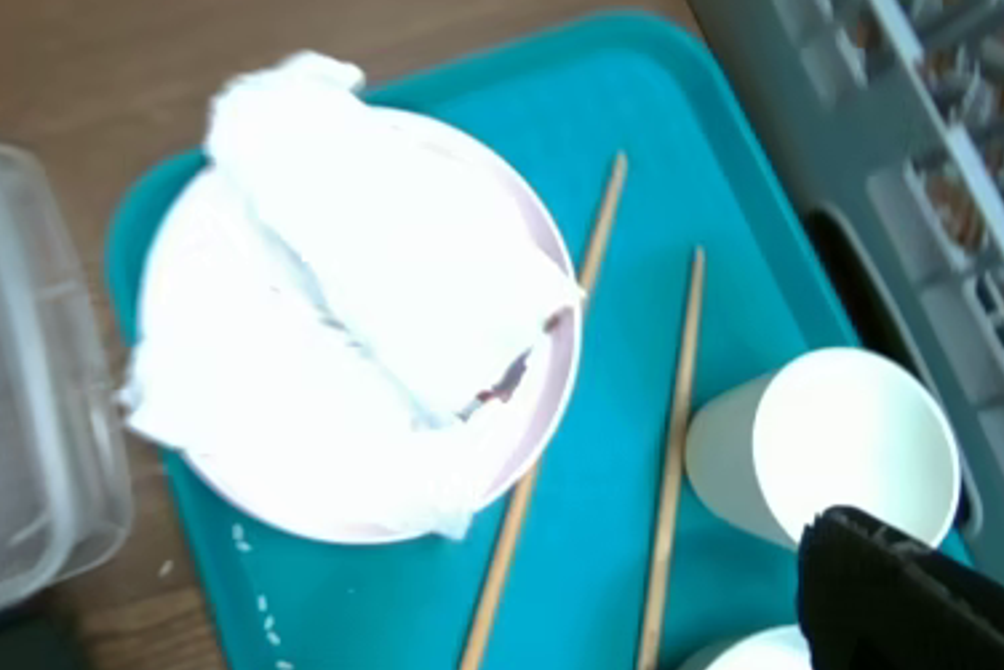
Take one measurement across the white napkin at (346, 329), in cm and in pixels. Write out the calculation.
Actual size ≈ 15.8 cm
Endpoints: (288, 484), (418, 143)
Size in the image = √((418 - 288)² + (484 - 143)²) = 365 px
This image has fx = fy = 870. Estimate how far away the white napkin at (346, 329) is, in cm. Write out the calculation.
Distance from the camera = focal length × actual size / size in the image = 870 × 15.8 / 365 = 37.7 cm
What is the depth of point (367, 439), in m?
0.37
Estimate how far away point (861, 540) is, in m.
0.09
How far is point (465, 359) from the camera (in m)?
0.35
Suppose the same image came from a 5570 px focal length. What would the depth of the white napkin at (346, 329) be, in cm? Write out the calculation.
Distance from the camera = focal length × actual size / size in the image = 5570 × 15.8 / 365 = 241.1 cm
